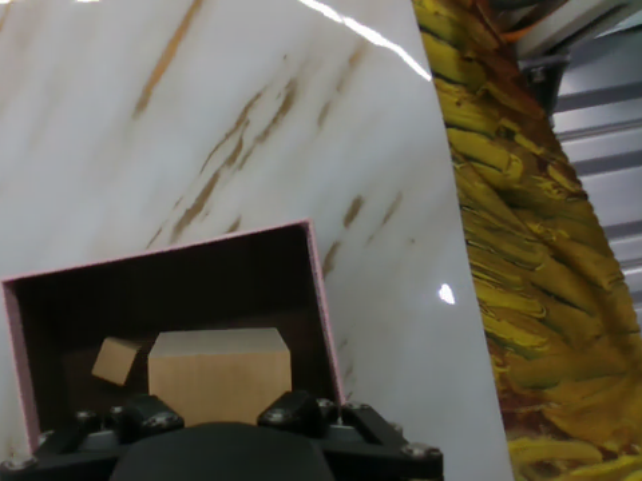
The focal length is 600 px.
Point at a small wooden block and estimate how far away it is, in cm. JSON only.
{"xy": [115, 358], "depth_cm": 32.0}
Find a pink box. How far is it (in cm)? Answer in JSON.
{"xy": [241, 279], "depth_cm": 34.1}
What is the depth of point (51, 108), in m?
0.348
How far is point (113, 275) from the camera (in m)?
0.340
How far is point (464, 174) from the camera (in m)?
0.342
